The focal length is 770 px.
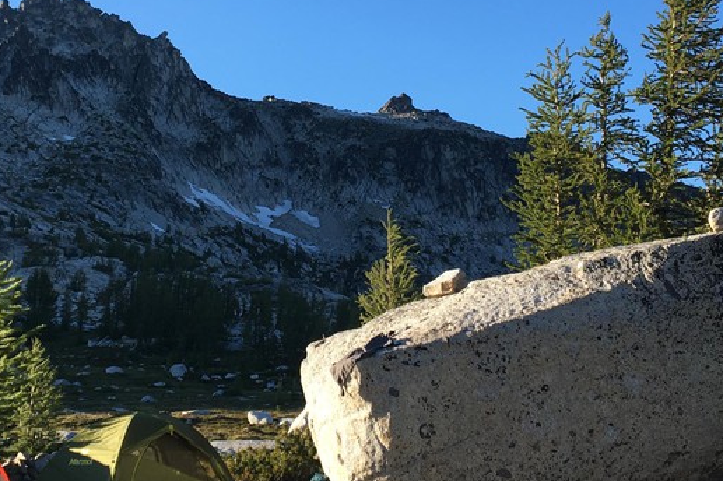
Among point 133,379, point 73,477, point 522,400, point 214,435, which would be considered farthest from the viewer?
point 133,379

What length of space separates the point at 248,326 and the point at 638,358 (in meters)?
62.7

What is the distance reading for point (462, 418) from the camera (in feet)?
35.8

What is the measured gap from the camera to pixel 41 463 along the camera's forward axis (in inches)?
716

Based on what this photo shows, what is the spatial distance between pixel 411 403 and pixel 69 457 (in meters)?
9.36

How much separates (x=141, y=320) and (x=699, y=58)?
189 ft

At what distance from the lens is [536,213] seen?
24.4 m

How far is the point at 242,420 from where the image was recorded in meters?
35.2

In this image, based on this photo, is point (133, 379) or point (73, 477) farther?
point (133, 379)

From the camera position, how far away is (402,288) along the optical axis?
26.0 metres

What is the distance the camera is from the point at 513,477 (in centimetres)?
1109

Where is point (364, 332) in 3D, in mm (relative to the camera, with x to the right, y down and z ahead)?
(47, 1455, 12079)

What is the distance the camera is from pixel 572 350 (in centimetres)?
1105

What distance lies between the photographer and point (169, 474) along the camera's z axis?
53.8ft

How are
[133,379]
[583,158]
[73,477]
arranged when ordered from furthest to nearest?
[133,379], [583,158], [73,477]

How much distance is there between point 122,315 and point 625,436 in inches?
2548

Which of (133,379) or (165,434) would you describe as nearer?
(165,434)

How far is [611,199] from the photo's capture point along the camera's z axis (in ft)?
72.4

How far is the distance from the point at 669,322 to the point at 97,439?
39.7ft

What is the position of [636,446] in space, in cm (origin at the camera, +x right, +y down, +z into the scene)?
(412, 309, 1131)

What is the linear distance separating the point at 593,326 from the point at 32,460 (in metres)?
13.9

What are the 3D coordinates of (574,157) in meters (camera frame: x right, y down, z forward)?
(6.53, -2.52, 23.73)

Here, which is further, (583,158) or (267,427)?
(267,427)
